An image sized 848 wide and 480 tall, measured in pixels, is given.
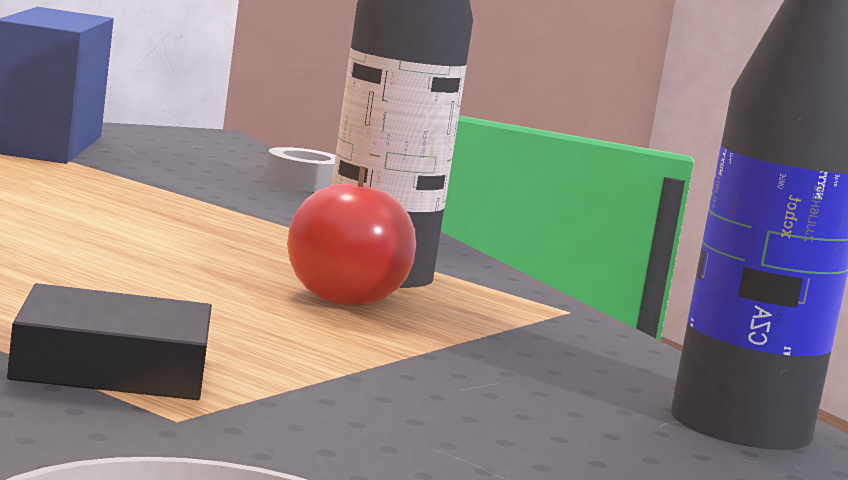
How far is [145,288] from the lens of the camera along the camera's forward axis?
744mm

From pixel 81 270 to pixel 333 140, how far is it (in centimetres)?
330.0

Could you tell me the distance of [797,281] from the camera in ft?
2.075

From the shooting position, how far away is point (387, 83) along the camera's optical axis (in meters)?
0.794

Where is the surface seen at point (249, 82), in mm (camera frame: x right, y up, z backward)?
(-422, 381, -3874)

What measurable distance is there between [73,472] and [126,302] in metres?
0.222

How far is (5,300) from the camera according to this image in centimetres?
69.2

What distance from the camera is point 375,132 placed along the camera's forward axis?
800 mm

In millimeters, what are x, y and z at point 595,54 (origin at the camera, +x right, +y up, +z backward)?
(476, 515, -4440)

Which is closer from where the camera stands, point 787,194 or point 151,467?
point 151,467

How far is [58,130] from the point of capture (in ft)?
3.267

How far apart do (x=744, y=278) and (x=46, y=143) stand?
51.7 cm

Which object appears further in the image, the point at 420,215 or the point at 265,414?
the point at 420,215

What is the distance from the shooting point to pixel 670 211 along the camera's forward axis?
2061 mm

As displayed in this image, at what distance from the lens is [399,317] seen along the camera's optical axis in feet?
2.497

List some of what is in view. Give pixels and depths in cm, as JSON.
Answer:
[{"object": "block", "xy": [52, 82], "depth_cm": 98.9}, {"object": "box", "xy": [110, 341], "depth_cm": 59.2}]

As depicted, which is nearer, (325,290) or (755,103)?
(755,103)

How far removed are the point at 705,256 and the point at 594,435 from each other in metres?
0.088
